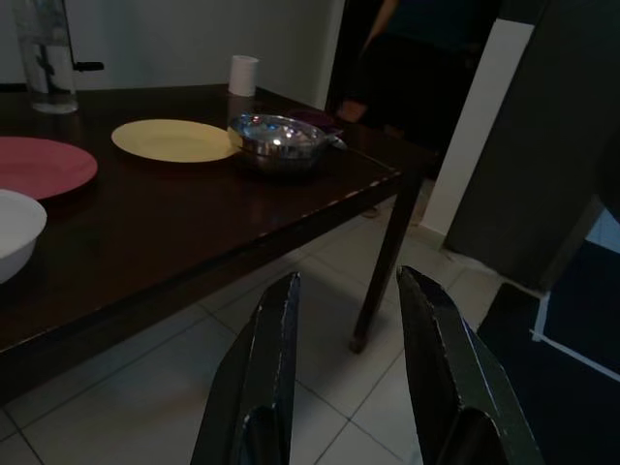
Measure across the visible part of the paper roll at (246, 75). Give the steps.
Physical size ~ 6.8 cm
Edges: (230, 74), (255, 77)
Size in pixels = sqrt((255 - 230)**2 + (77 - 74)**2) = 25 px
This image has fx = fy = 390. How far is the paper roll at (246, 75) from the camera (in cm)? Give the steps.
Distance from the camera = focal length * physical size / size in pixels = 390 * 6.8 / 25 = 106.1 cm
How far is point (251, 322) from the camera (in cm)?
8.7
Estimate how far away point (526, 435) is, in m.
0.061
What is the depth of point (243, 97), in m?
1.054
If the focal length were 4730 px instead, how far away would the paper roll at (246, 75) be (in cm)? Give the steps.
Distance from the camera = focal length * physical size / size in pixels = 4730 * 6.8 / 25 = 1286.6 cm
